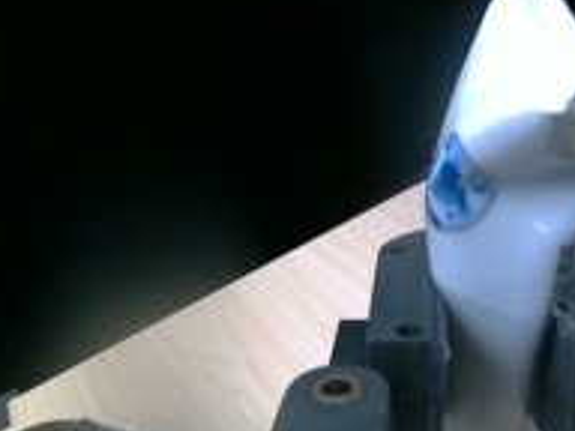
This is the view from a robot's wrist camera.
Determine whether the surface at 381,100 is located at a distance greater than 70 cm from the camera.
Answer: yes
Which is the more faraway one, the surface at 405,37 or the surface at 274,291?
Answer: Farther: the surface at 405,37
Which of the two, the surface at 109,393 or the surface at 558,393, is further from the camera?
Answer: The surface at 109,393 is deeper.
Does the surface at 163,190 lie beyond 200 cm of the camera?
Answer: no
